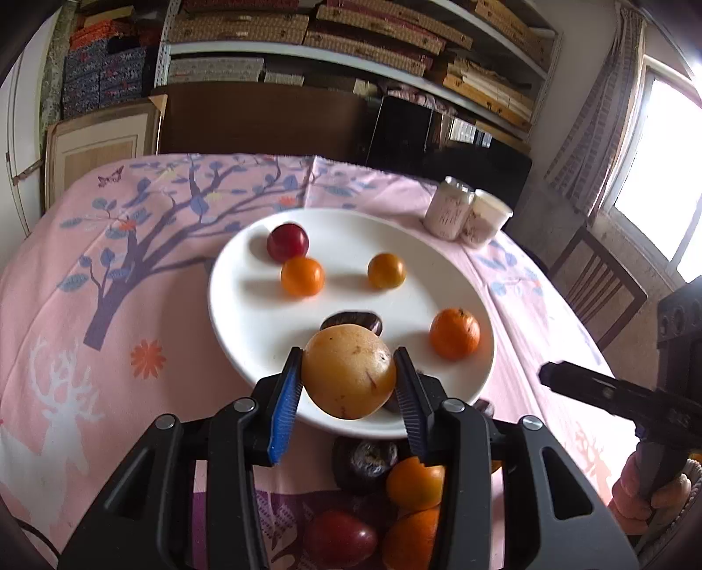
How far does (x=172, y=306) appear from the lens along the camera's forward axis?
0.194 meters

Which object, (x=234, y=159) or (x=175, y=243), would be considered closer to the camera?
(x=175, y=243)

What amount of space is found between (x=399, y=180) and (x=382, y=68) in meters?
0.740

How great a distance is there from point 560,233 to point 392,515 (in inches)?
60.44

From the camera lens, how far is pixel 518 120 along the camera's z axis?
103.4 centimetres

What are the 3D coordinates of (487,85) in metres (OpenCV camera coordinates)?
(0.672, -0.976, 0.891)

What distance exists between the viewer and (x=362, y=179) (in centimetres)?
49.5

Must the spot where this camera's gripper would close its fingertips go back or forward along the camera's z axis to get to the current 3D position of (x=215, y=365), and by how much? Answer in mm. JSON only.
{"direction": "forward", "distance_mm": 42}

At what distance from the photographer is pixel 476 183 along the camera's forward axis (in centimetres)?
117.6

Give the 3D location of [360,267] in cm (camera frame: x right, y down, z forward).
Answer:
(1.4, -2.2, 29.0)

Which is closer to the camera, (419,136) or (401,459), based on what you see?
(401,459)

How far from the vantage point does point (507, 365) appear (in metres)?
0.244

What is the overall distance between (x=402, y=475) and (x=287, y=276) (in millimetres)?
167

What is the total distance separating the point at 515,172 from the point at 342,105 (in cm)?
97.3

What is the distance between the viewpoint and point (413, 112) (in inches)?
35.22

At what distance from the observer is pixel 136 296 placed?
0.188m

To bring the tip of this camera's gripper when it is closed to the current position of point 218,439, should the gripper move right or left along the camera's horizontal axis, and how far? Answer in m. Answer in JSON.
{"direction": "left", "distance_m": 0.035}

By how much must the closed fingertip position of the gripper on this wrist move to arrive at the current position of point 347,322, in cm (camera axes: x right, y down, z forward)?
(0.0, -1.1, 5.7)

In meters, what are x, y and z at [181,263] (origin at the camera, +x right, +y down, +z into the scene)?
(-0.164, -0.024, 0.230)

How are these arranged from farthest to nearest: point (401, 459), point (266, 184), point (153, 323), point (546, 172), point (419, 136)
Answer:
point (546, 172)
point (419, 136)
point (266, 184)
point (153, 323)
point (401, 459)

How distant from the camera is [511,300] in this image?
33.0 cm

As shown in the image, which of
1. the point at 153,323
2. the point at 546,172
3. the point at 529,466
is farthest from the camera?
the point at 546,172

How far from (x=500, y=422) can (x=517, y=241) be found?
1.647 meters

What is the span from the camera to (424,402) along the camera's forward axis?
0.080m

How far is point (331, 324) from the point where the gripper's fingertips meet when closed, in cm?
5.9

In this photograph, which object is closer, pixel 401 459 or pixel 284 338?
pixel 401 459

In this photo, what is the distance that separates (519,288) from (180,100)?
120.2 cm
